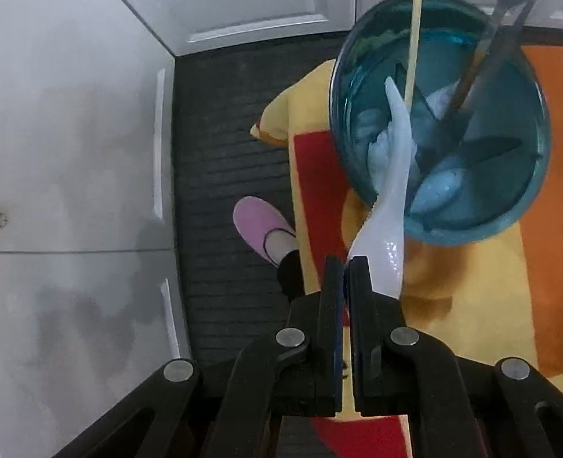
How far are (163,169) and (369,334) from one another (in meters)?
0.740

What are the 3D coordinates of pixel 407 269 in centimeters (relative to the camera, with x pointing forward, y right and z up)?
(27.0, 9.8, -3.4)

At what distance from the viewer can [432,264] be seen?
26.6 cm

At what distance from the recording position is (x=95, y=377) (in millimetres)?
455

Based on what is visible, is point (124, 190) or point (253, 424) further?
point (124, 190)

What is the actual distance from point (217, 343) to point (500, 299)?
67.5cm

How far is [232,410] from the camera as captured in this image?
61mm

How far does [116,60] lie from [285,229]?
485mm

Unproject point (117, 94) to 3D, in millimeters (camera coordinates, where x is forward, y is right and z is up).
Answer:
(572, -309, 230)

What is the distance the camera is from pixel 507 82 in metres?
0.155

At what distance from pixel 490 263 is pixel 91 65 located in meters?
0.616

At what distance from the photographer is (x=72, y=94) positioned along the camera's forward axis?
1.472 ft

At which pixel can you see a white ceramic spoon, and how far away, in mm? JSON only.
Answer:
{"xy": [393, 175], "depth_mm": 148}

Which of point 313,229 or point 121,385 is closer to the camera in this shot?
point 313,229

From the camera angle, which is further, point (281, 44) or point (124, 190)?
point (281, 44)

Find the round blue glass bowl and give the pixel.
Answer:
(440, 123)

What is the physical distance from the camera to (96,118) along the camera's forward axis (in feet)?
1.695

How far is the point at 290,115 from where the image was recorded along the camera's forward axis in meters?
0.293

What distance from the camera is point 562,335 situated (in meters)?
0.240
